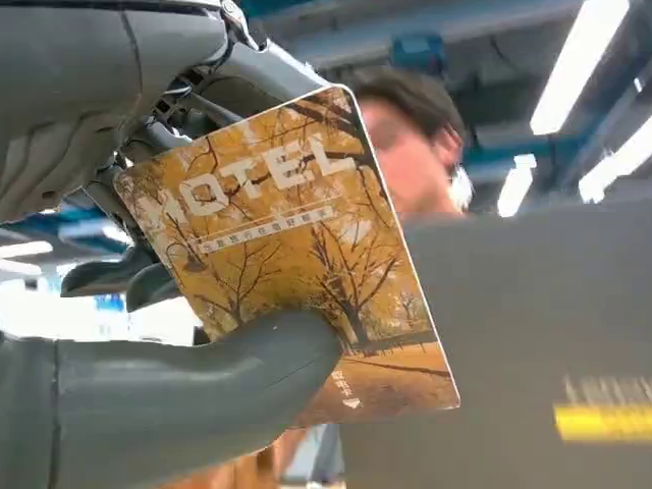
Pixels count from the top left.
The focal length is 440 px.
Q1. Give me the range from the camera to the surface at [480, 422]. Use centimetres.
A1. 30.8 cm.

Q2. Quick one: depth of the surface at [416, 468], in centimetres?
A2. 31.2 cm.

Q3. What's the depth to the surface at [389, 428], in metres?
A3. 0.316 m.

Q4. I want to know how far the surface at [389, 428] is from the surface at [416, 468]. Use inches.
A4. 1.3 in.

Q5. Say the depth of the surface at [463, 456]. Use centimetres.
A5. 30.8 cm.

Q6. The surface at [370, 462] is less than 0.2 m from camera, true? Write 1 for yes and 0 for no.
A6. 0

